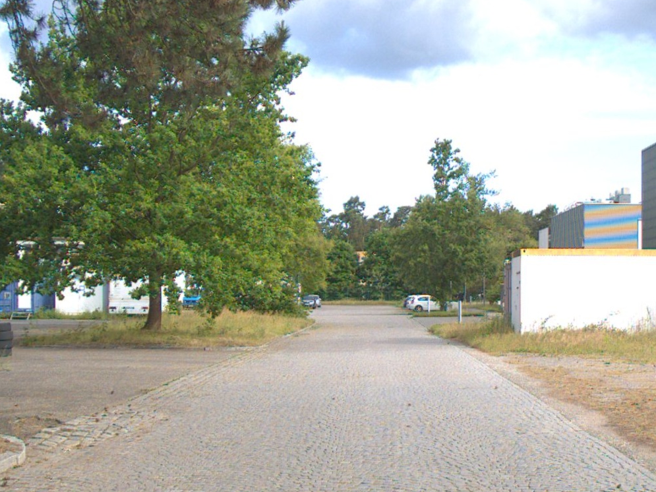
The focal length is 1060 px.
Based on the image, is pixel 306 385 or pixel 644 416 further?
pixel 306 385

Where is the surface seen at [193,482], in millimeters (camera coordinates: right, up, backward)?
(-1107, -1861, -8833)

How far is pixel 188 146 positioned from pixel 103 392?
21.6 metres

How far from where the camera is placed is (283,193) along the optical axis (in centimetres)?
3290

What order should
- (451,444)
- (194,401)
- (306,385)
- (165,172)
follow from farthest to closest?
1. (165,172)
2. (306,385)
3. (194,401)
4. (451,444)

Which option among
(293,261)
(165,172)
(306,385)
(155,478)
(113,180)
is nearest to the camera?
(155,478)

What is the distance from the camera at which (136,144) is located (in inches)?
1212

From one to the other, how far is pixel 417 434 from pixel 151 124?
23.6 meters

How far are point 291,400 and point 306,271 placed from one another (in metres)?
45.4

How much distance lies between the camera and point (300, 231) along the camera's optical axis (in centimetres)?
5254

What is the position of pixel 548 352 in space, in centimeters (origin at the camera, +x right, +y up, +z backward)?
(560, -258, -2670)

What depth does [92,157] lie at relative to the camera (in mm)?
31497

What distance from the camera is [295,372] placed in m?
21.3

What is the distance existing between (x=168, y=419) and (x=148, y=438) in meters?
1.79

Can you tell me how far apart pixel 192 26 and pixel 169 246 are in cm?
1683

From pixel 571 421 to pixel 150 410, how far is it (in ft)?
18.3

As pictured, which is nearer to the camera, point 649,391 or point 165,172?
point 649,391

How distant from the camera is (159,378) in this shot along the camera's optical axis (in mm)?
19142

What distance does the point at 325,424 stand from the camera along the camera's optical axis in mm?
12684

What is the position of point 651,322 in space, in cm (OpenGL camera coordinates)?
(978, -220, -3160)

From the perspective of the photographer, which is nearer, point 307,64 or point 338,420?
point 338,420

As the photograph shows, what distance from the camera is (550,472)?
9076 mm

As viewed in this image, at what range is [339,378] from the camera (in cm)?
1936
